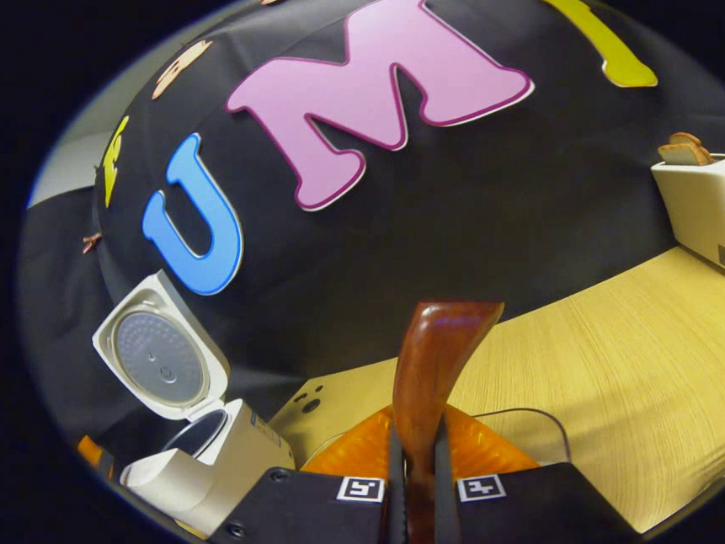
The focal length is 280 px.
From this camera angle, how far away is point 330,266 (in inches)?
16.47

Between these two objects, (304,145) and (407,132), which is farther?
(304,145)

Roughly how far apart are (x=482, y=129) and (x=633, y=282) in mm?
361

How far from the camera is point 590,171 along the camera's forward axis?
0.243 metres

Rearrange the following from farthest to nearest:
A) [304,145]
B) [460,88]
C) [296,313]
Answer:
[296,313]
[304,145]
[460,88]

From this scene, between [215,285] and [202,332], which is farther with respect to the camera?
[215,285]

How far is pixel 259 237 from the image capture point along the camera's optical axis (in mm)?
417

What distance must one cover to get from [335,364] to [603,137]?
2.227 ft

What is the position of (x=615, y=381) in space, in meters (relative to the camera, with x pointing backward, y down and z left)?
(-0.169, 0.133, -0.265)

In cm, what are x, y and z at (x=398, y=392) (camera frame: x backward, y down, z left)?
(-8.7, 4.8, -1.2)

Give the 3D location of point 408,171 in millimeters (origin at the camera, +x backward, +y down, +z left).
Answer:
(-316, -145, -53)

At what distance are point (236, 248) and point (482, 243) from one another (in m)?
0.398

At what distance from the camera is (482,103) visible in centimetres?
24.0

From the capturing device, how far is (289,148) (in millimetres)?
333

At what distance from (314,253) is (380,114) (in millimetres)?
243

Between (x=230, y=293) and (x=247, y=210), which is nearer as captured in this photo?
(x=247, y=210)

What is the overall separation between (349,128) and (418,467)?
37.2 centimetres

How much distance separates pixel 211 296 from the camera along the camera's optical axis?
516 mm

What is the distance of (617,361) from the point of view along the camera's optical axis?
0.188 metres

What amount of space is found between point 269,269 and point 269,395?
39.0 centimetres

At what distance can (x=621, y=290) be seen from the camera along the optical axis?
0.278 metres

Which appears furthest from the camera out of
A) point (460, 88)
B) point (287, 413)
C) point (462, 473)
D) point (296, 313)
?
point (287, 413)

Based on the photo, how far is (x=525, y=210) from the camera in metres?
0.304
